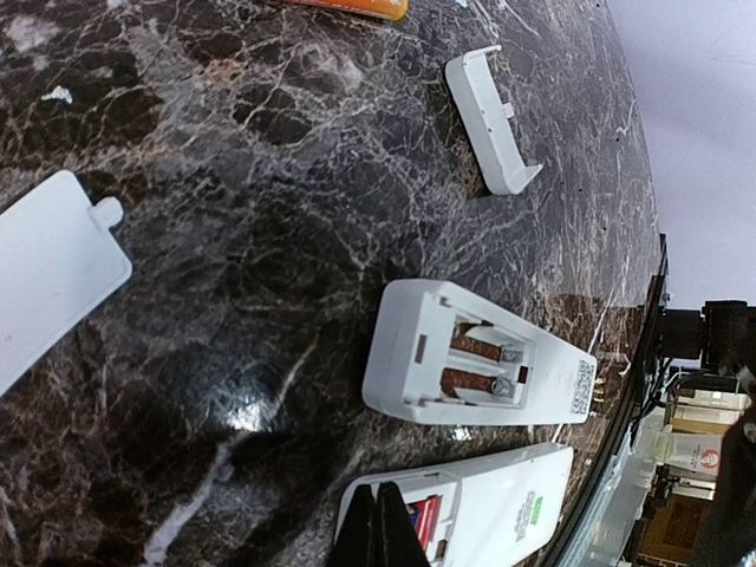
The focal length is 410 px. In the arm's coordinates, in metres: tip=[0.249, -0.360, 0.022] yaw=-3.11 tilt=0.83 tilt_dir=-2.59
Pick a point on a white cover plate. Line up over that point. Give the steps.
White cover plate: pixel (62, 259)
Spot straight below the gripper: (343, 481)
Error right in the picture ≈ -0.062 m
Error up in the picture ≈ 0.061 m
Picture right, in the arm's axes = (cos(yaw), sin(yaw)) = (cos(-3.11), sin(-3.11)) = (-1.000, -0.032)
Picture up, in the arm's axes = (-sin(yaw), cos(yaw)) = (0.032, -1.000)
Move = error right × picture right + error up × picture up = -0.062 × (-1.000, -0.032) + 0.061 × (0.032, -1.000) = (0.064, -0.059) m
Goal = tip + move = (0.249, -0.360) + (0.064, -0.059) = (0.313, -0.419) m
Distance to move = √(0.064² + (-0.059)²) = 0.087 m
Lined up already (within 0.02 m)? 0.087 ≥ 0.02, so no
